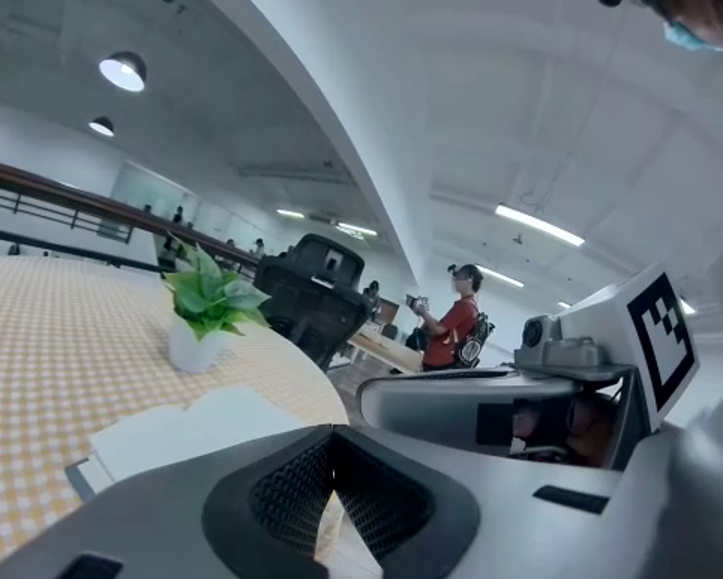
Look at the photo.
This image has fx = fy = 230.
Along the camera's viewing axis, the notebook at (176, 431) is 0.18m out.
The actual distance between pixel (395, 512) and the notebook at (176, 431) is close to 0.27m.
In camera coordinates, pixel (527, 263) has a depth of 4.75m.
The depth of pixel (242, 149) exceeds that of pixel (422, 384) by 4.36m.
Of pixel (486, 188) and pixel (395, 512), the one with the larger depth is pixel (486, 188).
